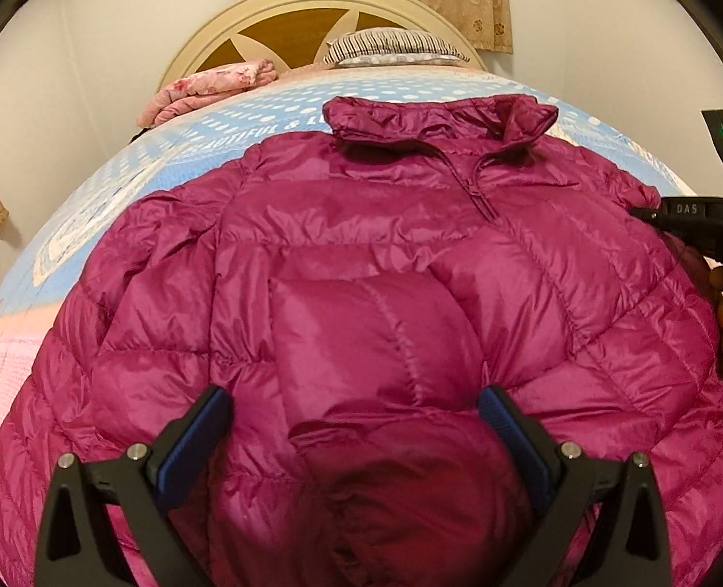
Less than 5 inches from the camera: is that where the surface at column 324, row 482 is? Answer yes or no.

yes

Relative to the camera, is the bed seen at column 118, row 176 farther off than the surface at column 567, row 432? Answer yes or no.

yes

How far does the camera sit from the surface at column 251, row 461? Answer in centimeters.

Roughly 8.0 centimeters.

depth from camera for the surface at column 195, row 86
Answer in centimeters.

Close to 77.9 centimeters.

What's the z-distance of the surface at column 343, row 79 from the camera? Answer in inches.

27.9 inches or so.

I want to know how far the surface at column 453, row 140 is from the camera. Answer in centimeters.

24.9 centimeters.

